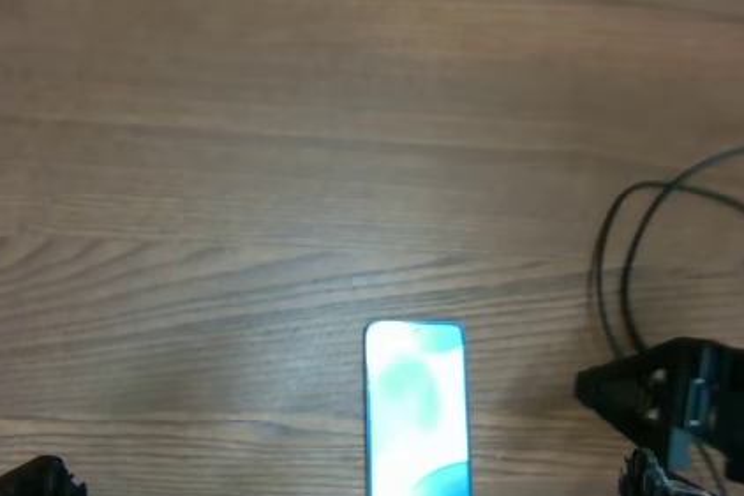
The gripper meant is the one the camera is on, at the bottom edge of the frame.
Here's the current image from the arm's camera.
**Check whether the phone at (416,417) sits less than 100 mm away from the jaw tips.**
No

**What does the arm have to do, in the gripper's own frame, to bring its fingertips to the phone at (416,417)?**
46 mm to the right, then 195 mm down, then 261 mm forward

